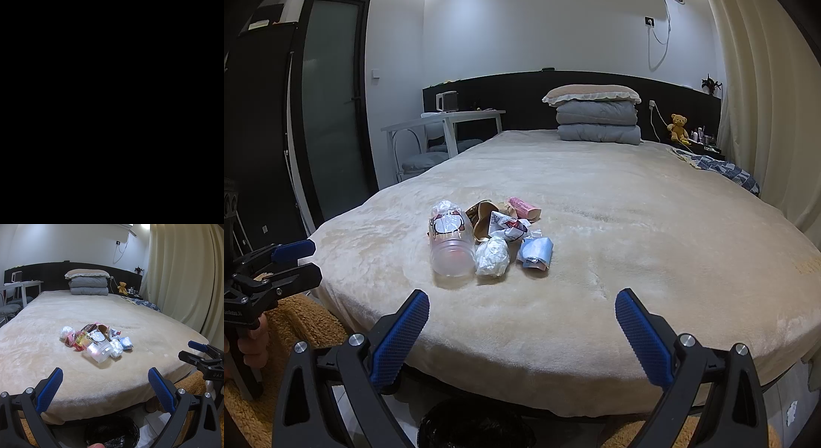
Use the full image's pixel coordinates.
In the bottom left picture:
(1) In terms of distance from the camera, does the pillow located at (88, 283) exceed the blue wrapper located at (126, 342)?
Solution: Yes
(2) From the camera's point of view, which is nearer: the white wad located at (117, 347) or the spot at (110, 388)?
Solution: The spot at (110, 388)
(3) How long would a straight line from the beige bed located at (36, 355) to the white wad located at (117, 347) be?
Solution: 24.1 centimetres
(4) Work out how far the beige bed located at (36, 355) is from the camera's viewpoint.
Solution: 24.7 centimetres
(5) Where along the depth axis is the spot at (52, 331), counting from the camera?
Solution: 37.0 centimetres
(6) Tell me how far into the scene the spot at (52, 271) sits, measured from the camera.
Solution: 147.1 centimetres
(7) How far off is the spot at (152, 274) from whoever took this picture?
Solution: 180.5 centimetres
